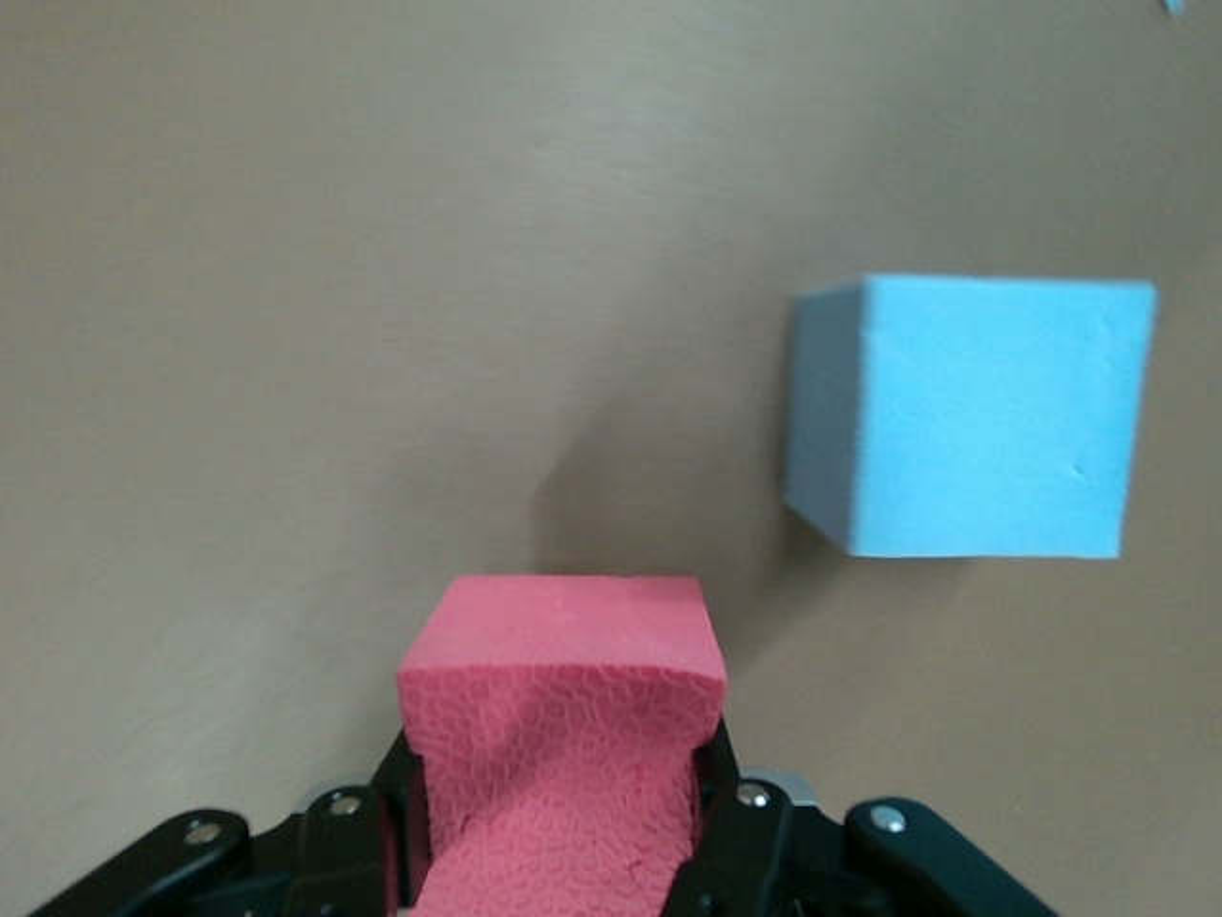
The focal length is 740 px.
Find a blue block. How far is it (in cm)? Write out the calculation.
Position in the image: (965, 405)
Opposite edges: (966, 555), (973, 280)
Size in the image = √((973 - 966)² + (555 - 280)²) = 275 px
Actual size ≈ 5.8 cm
Depth = focal length · actual size / size in the image = 740 · 5.8 / 275 = 15.6 cm
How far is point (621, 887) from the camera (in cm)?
13.2
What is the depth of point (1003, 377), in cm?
15.3
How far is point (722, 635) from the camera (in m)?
0.221
